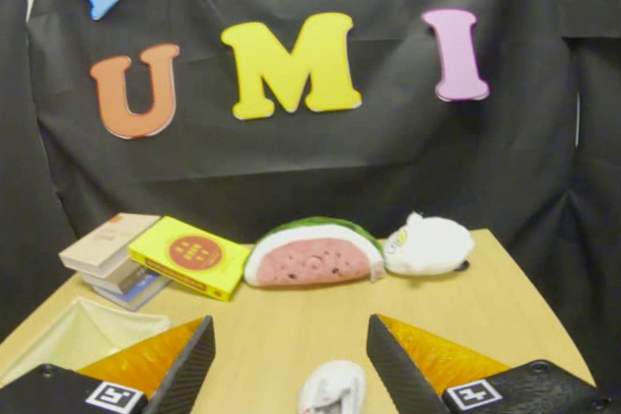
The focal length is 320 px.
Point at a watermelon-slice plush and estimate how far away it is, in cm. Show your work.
Position in the image: (316, 250)
Edge pixels: (249, 256), (378, 245)
Span in pixels = √((378 − 249)² + (256 − 245)²) = 129 px
Physical span ≈ 26.6 cm
Depth = focal length × physical span / span in pixels = 320 × 26.6 / 129 = 66.0 cm
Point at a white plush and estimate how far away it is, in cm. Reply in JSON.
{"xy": [427, 250], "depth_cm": 58.6}
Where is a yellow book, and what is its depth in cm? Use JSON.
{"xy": [185, 253], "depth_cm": 66.6}
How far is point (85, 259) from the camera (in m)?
0.583
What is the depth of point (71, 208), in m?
0.984
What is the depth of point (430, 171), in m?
0.849
